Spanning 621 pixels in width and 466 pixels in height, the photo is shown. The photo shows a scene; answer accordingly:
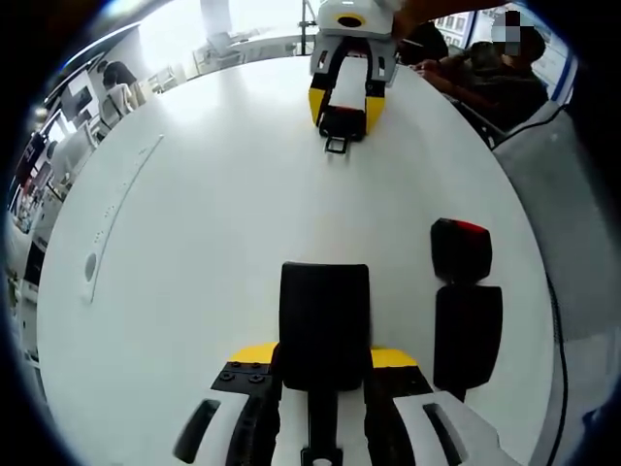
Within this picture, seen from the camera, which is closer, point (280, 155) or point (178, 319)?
point (178, 319)

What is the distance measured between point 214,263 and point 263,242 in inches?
1.69

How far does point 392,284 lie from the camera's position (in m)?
0.138

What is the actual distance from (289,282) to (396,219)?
102mm

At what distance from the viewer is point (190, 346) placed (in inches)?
4.67

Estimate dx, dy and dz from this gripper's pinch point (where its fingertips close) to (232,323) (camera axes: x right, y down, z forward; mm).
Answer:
(-65, -6, 12)

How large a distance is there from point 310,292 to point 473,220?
17.3 cm

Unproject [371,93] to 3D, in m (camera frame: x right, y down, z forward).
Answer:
(0.056, -0.173, 0.178)

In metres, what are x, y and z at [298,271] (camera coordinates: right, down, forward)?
(-0.012, 0.013, 0.113)

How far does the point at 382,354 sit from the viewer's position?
8.8 centimetres

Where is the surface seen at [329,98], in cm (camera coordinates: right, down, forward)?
(1.1, -18.3, 20.4)

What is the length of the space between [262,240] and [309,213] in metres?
0.043

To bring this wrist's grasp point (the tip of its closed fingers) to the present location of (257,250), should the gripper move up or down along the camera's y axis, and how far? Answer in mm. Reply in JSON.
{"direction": "up", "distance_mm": 56}

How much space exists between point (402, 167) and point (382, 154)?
0.025 m

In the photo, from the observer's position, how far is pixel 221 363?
115 mm

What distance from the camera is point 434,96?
0.941 feet

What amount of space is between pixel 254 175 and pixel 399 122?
19.9cm

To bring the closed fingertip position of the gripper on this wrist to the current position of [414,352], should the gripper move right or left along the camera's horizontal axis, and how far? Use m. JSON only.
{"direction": "right", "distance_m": 0.061}

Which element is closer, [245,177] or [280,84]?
[245,177]

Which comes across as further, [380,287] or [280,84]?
[280,84]

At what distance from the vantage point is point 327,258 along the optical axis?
0.147 meters

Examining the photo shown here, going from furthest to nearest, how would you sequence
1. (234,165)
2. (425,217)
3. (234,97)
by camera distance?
(234,97) → (234,165) → (425,217)

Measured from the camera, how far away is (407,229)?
6.16 inches

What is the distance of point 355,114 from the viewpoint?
7.73 inches

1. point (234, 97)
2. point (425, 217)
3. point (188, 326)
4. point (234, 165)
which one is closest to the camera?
point (188, 326)

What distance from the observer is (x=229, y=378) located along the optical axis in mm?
64

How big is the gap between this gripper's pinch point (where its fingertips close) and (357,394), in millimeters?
42
